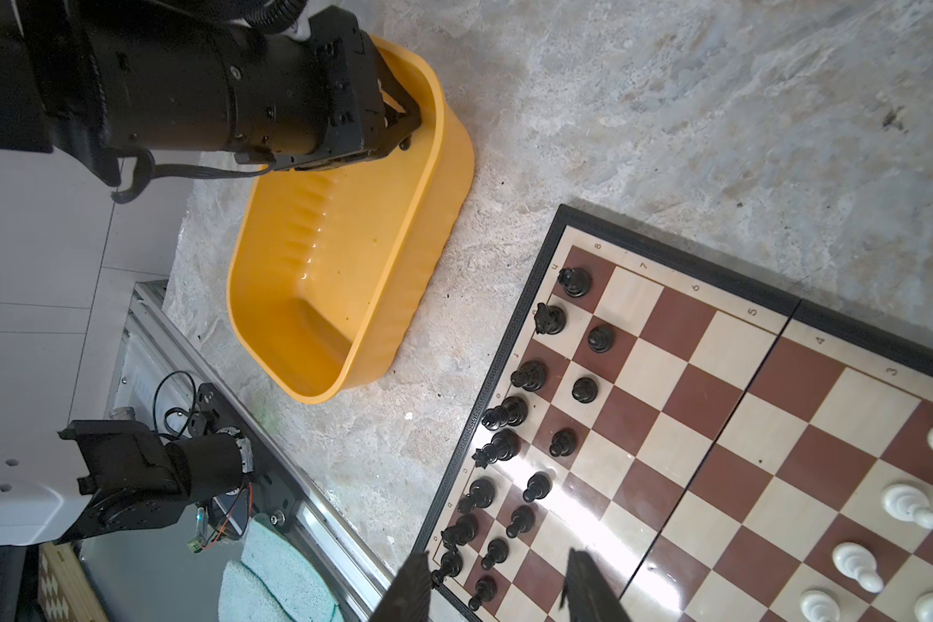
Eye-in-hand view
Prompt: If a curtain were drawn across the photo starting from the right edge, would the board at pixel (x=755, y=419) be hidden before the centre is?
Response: Yes.

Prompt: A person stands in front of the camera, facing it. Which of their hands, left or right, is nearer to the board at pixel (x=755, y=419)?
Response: Left.

